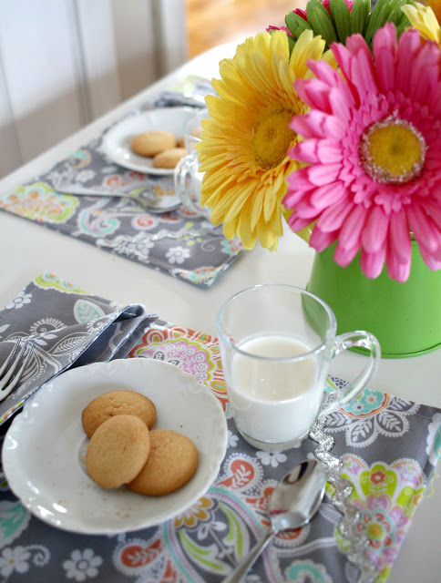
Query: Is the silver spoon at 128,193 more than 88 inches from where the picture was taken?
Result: no
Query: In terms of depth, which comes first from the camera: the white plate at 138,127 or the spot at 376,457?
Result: the spot at 376,457
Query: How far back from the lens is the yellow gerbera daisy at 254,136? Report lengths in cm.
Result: 62.2 centimeters
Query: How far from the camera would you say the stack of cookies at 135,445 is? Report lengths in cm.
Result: 56.8 centimeters
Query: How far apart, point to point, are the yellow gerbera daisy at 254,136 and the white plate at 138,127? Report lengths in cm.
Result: 44.0 centimeters
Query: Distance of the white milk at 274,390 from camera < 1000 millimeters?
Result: yes
